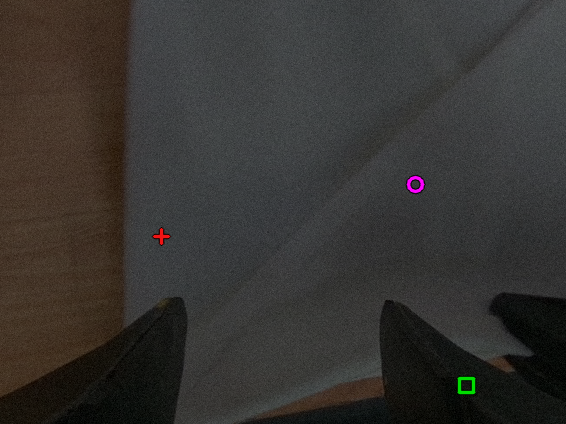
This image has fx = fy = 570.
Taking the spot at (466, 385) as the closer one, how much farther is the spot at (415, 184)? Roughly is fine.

123 millimetres

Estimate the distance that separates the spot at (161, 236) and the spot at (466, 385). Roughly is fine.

133 millimetres

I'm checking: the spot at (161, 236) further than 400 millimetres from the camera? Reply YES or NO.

NO

